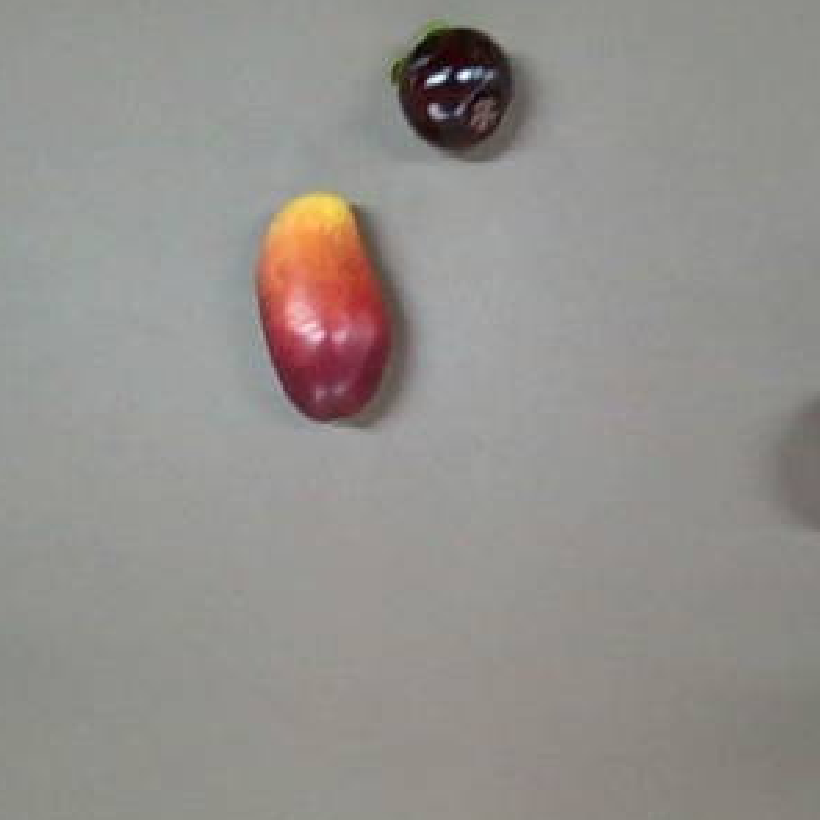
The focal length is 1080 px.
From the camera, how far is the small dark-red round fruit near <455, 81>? about 54.6 centimetres
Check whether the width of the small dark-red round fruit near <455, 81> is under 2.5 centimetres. no
